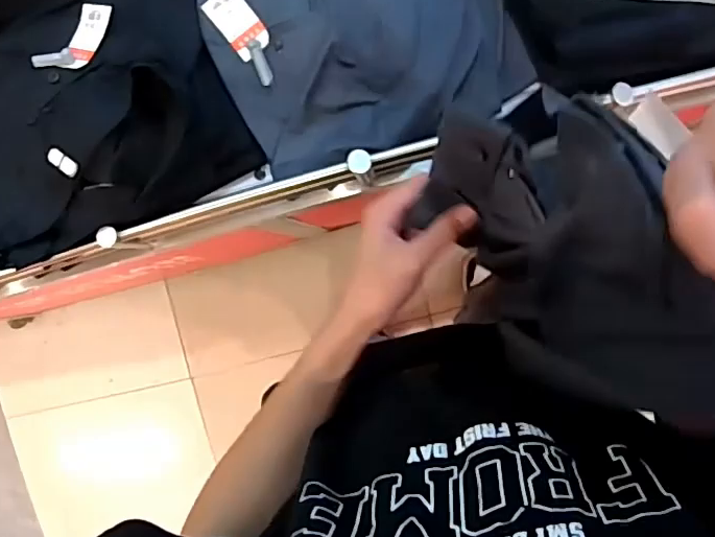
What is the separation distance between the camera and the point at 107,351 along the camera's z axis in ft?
4.838

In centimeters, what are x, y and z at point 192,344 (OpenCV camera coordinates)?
(-39.3, 18.3, 149.8)

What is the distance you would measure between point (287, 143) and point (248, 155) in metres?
0.060

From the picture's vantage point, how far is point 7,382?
1515 millimetres

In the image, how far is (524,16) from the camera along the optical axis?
68.5 centimetres

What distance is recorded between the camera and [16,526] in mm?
1557

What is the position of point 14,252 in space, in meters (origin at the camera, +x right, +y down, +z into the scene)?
(-0.397, -0.017, 0.672)

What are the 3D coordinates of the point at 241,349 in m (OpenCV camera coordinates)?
(-0.288, 0.203, 1.580)

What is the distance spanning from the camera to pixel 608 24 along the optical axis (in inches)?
24.67

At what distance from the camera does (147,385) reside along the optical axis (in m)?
1.484

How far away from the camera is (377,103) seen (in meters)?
0.718

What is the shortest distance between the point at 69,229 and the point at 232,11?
1.062 ft

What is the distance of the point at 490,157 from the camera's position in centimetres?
34.2

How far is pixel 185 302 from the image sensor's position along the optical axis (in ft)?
5.017
